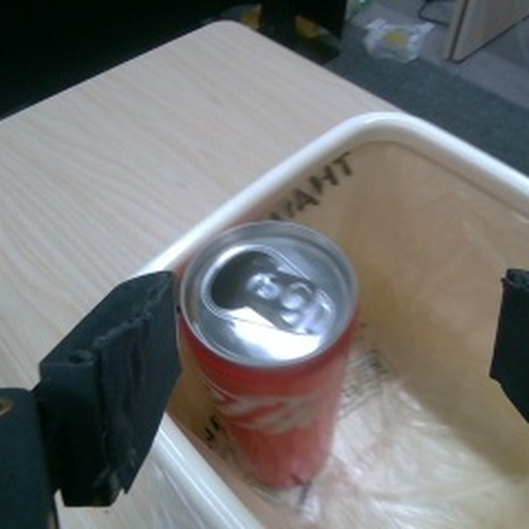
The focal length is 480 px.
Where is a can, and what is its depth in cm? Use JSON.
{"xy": [267, 289], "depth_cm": 15.1}
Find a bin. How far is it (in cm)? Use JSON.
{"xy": [437, 219], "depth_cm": 21.9}
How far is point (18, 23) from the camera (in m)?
0.750
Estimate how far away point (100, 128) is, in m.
0.432
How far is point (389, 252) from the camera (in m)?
0.253
